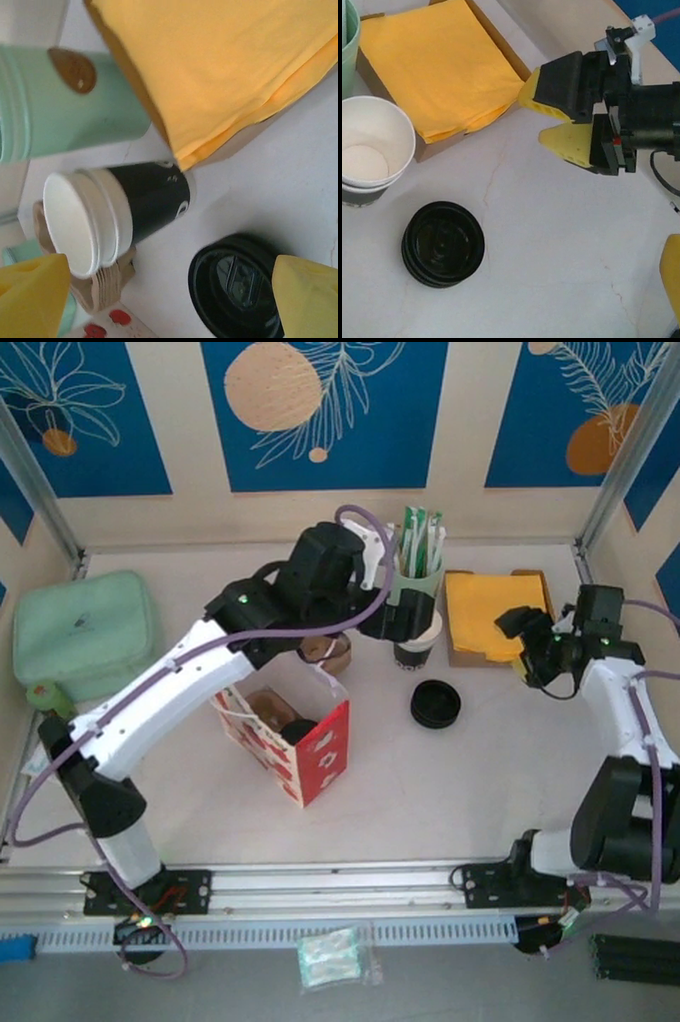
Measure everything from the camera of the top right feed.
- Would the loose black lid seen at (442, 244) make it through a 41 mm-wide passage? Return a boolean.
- false
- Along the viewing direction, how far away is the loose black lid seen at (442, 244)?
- 40.1 cm
